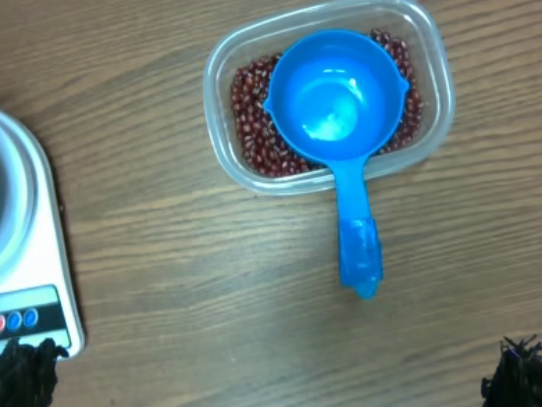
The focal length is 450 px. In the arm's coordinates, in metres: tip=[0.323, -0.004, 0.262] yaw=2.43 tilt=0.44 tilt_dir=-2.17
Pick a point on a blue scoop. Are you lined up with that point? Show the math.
Blue scoop: at (338, 93)
Going straight down, the gripper lands at: (295, 255)
Error right in the image ≈ 0.031 m
Error up in the image ≈ 0.122 m
Image right, in the arm's axes = (cos(yaw), sin(yaw)) = (cos(2.43), sin(2.43)) = (-0.757, 0.653)
Image up, in the arm's axes = (-sin(yaw), cos(yaw)) = (-0.653, -0.757)
Move = error right * image right + error up * image up = 0.031 * (-0.757, 0.653) + 0.122 * (-0.653, -0.757) = (-0.103, -0.072) m
Goal = tip + move = (0.323, -0.004) + (-0.103, -0.072) = (0.220, -0.076) m
Distance to move = sqrt((-0.103)^2 + (-0.072)^2) = 0.126 m
Lined up (within 0.02 m)? 0.126 >= 0.02, so no
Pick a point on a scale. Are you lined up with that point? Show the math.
Scale: at (18, 199)
Going straight down, the gripper lands at: (295, 255)
Error right in the image ≈ -0.212 m
Error up in the image ≈ 0.043 m
Image right, in the arm's axes = (cos(yaw), sin(yaw)) = (cos(2.43), sin(2.43)) = (-0.757, 0.653)
Image up, in the arm's axes = (-sin(yaw), cos(yaw)) = (-0.653, -0.757)
Move = error right * image right + error up * image up = -0.212 * (-0.757, 0.653) + 0.043 * (-0.653, -0.757) = (0.132, -0.171) m
Goal = tip + move = (0.323, -0.004) + (0.132, -0.171) = (0.455, -0.175) m
Distance to move = sqrt(0.132^2 + (-0.171)^2) = 0.216 m
Lined up (within 0.02 m)? 0.216 >= 0.02, so no
